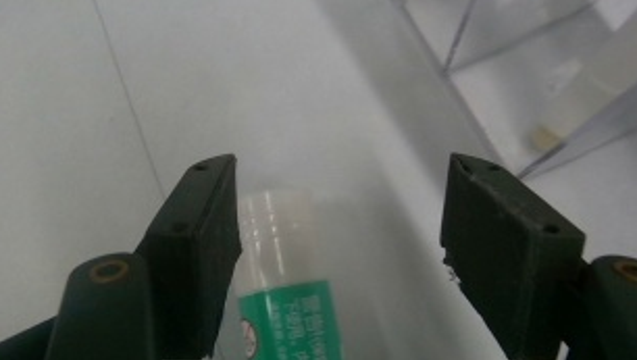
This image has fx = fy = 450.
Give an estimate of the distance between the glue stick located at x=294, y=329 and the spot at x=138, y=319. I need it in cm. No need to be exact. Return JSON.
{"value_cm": 6}
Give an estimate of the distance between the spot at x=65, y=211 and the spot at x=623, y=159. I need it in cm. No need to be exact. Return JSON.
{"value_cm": 18}
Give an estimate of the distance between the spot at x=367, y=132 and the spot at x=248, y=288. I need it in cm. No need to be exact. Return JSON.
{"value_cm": 6}
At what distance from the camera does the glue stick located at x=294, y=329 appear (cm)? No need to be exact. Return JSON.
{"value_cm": 11}
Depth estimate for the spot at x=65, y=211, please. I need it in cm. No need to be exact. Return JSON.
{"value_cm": 15}
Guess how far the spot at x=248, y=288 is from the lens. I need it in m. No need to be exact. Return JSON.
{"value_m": 0.12}
